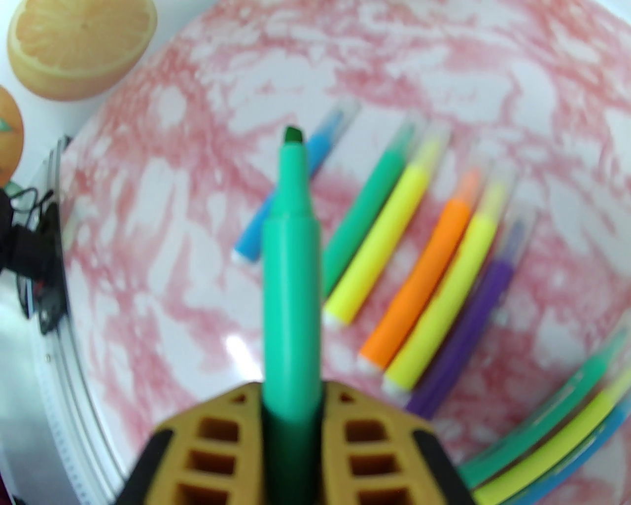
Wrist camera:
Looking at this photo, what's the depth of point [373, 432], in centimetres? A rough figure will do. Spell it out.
seven centimetres

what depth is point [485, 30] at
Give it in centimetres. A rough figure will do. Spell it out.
twenty centimetres

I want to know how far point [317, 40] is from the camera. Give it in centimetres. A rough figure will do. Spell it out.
twenty-seven centimetres

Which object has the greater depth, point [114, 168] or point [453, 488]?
point [114, 168]

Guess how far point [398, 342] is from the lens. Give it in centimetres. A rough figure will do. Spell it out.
fourteen centimetres

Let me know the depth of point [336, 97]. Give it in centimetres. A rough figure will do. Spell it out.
twenty-three centimetres

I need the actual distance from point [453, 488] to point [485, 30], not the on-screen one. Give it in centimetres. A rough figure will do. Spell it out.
thirty-one centimetres

